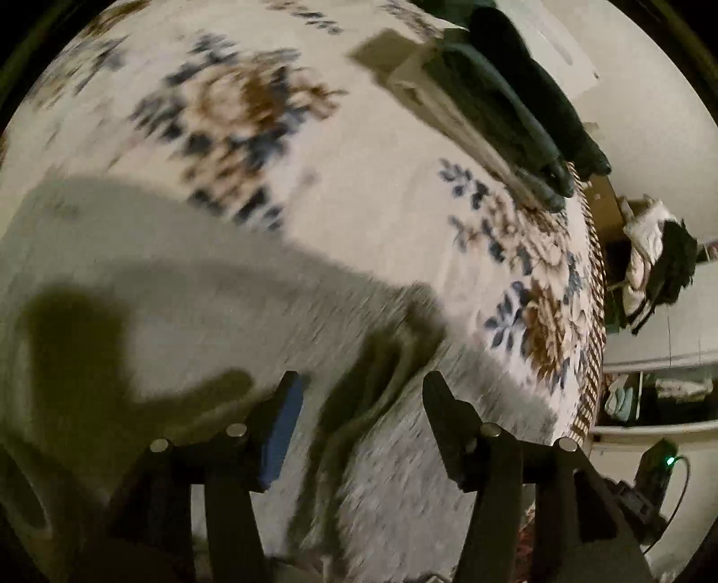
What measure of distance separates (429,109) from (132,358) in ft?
1.36

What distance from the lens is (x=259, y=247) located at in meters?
0.19

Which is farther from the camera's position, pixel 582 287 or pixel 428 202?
pixel 582 287

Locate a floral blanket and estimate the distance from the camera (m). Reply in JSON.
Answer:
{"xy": [359, 188], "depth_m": 0.240}

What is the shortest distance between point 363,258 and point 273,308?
88 millimetres

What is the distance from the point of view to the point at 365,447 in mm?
190

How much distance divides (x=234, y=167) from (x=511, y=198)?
40.5cm

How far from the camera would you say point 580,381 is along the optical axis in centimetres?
43.7

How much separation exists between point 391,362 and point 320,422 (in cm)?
7.6

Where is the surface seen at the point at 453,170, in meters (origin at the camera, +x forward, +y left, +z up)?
(0.313, -0.123, 0.173)

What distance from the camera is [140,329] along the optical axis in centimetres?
14.1

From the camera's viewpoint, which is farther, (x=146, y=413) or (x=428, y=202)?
(x=428, y=202)

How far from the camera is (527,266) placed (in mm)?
366

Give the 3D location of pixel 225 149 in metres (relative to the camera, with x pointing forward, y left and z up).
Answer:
(0.181, 0.109, 0.127)

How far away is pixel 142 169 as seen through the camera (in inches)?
5.71

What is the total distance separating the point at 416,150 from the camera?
0.29 metres

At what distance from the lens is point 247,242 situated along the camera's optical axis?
0.609 feet
